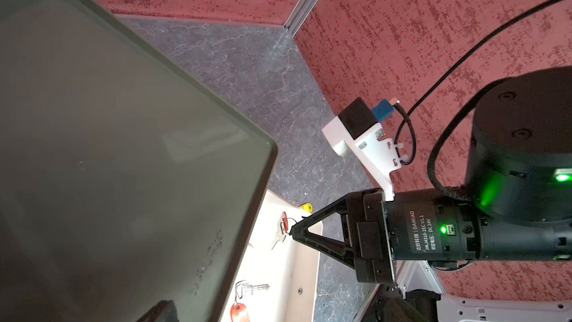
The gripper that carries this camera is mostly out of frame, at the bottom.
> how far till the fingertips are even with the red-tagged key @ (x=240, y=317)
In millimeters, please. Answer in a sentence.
Ignoring sideways offset, the red-tagged key @ (x=240, y=317) is ahead of the fingertips along the gripper's axis by 113 mm.
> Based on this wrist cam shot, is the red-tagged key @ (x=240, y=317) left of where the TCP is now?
Yes
